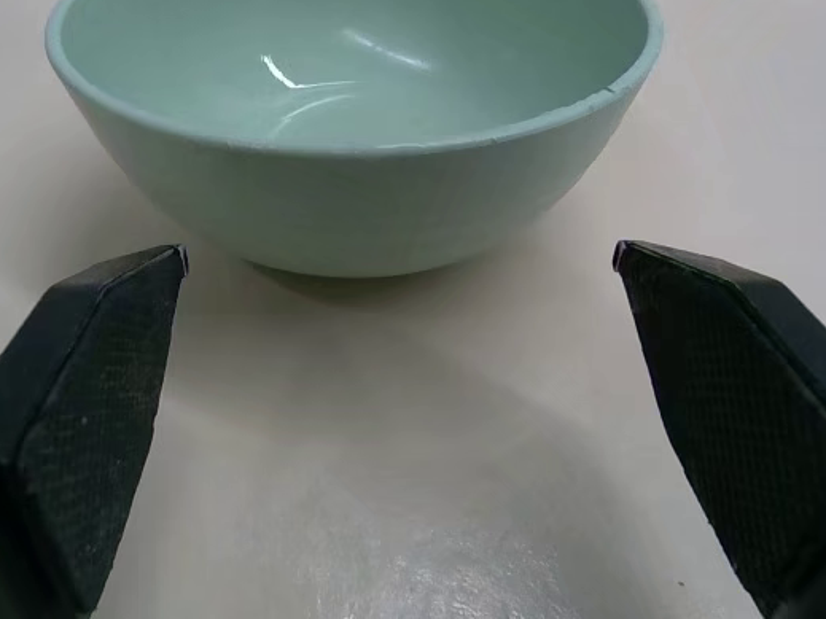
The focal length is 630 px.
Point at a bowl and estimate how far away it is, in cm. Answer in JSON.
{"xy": [349, 94], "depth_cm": 20.0}
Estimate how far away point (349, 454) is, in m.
0.123
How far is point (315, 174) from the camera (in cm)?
9.5
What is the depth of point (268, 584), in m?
0.105
